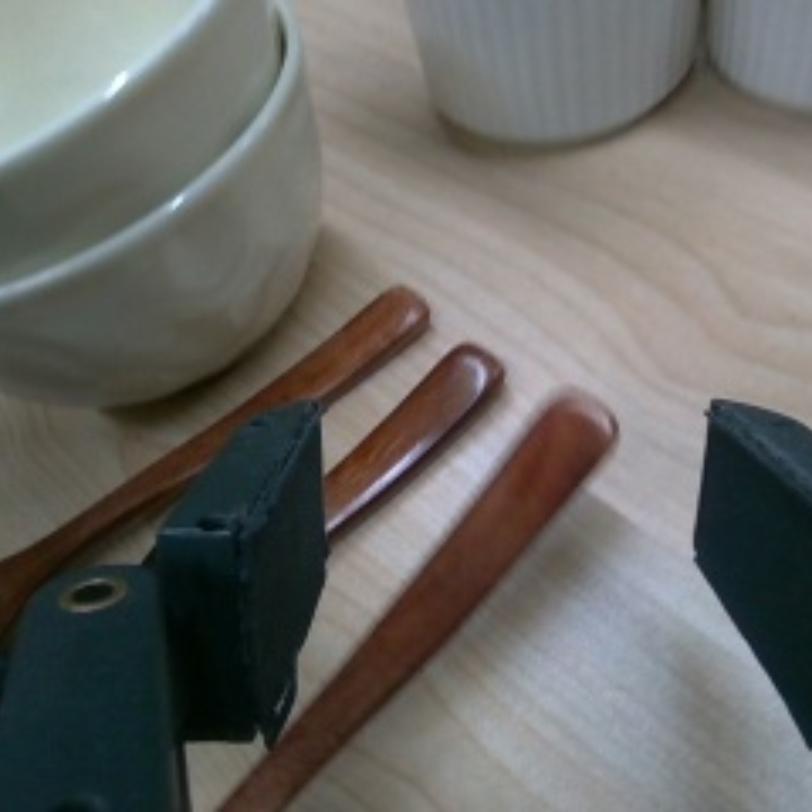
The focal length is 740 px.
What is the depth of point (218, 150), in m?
0.138
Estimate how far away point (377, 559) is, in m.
0.156
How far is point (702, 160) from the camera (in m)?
0.204
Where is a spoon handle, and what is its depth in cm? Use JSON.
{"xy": [570, 438], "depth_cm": 14.1}
